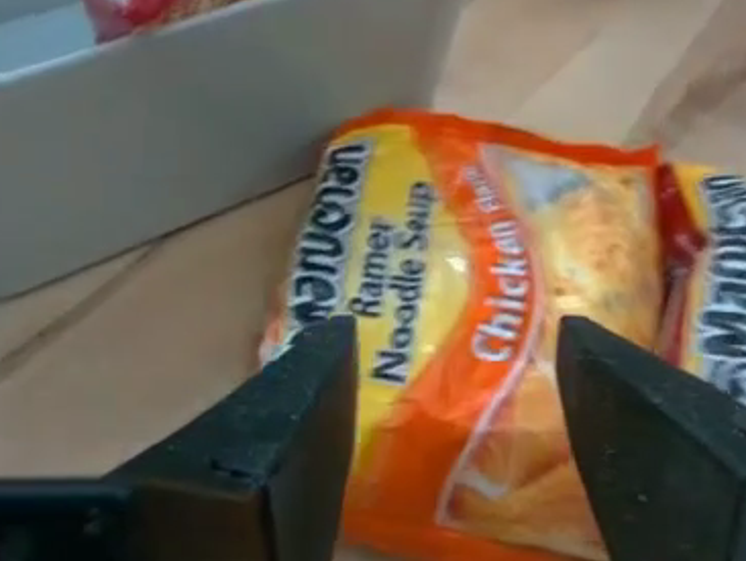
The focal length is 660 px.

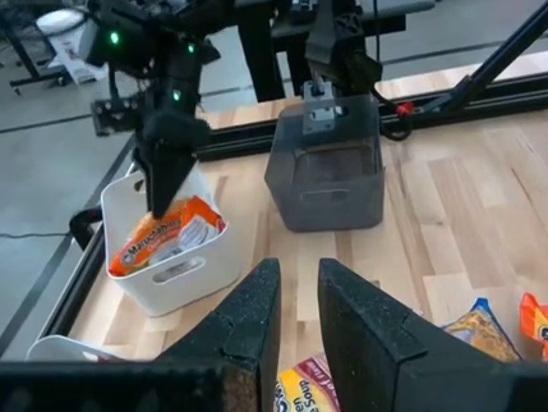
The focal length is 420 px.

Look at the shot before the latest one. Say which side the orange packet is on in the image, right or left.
right
